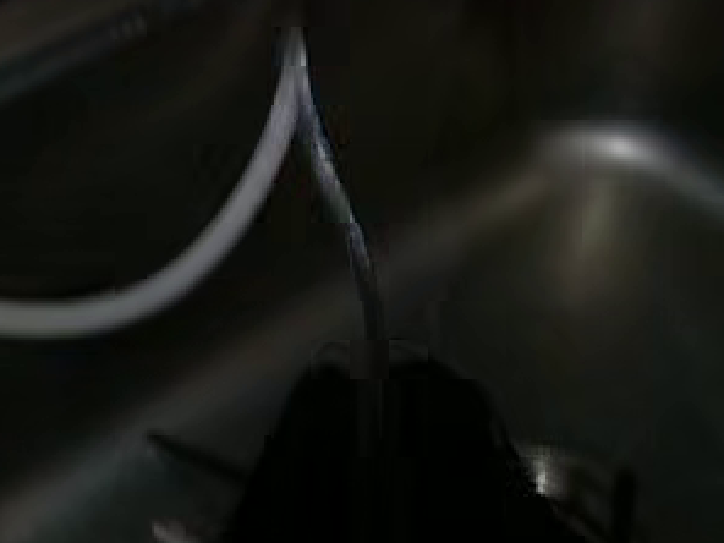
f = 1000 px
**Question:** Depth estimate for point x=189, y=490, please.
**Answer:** Roughly 407 mm

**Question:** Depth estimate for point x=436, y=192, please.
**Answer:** Roughly 495 mm

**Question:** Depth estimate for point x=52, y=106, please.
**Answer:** Roughly 328 mm

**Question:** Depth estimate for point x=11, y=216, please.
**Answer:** Roughly 336 mm

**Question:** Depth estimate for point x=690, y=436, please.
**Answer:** Roughly 452 mm

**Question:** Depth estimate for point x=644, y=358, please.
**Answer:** Roughly 476 mm

